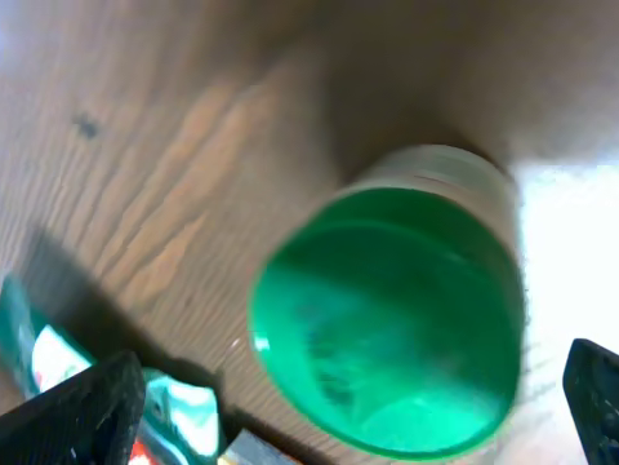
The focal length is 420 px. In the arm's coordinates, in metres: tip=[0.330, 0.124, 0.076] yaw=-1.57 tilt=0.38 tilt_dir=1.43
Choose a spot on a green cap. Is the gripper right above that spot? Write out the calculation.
Green cap: at (387, 322)
Where the gripper would land: (344, 384)
Error right in the picture: about 0.010 m
Error up in the picture: about 0.019 m
Picture right, in the arm's axes = (cos(yaw), sin(yaw)) = (cos(-1.57), sin(-1.57)) = (0.001, -1.000)
Picture up, in the arm's axes = (-sin(yaw), cos(yaw)) = (1.000, 0.001)
Move = error right * picture right + error up * picture up = 0.010 * (0.001, -1.000) + 0.019 * (1.000, 0.001) = (0.019, -0.010) m
New position = tip + move = (0.330, 0.124) + (0.019, -0.010) = (0.349, 0.114) m
Length of the move = sqrt(0.019^2 + (-0.010)^2) = 0.021 m
Lined up (within 0.02 m)? 0.021 >= 0.02, so no
